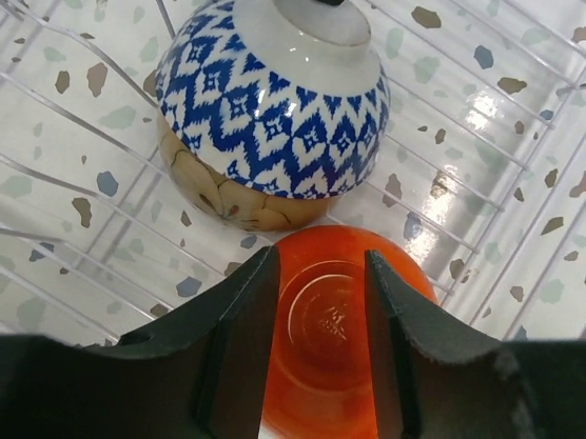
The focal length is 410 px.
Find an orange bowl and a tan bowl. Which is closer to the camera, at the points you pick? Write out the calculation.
Orange bowl: at (337, 333), depth ≈ 15.6 cm
Tan bowl: at (227, 198), depth ≈ 18.3 cm
Comparison: 15.6 < 18.3
Answer: orange bowl
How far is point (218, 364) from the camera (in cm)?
7.3
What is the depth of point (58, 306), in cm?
25.0
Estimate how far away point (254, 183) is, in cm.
17.2
